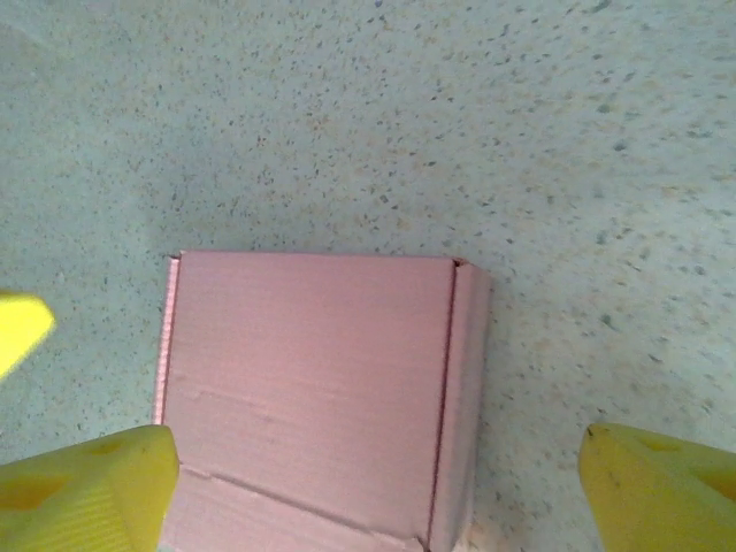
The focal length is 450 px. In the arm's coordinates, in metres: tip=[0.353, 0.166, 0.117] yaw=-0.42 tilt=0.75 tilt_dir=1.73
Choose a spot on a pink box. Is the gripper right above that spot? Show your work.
Pink box: at (320, 378)
Going straight down, the gripper lands at: (470, 406)
Error right in the picture ≈ -0.058 m
Error up in the picture ≈ 0.009 m
Picture right, in the arm's axes = (cos(yaw), sin(yaw)) = (cos(-0.42), sin(-0.42)) = (0.913, -0.408)
Picture up, in the arm's axes = (-sin(yaw), cos(yaw)) = (0.408, 0.913)
Move = error right × picture right + error up × picture up = -0.058 × (0.913, -0.408) + 0.009 × (0.408, 0.913) = (-0.049, 0.032) m
New position = tip + move = (0.353, 0.166) + (-0.049, 0.032) = (0.304, 0.198) m
Distance to move = √((-0.049)² + 0.032²) = 0.059 m
Lined up (within 0.02 m)? 0.059 ≥ 0.02, so no
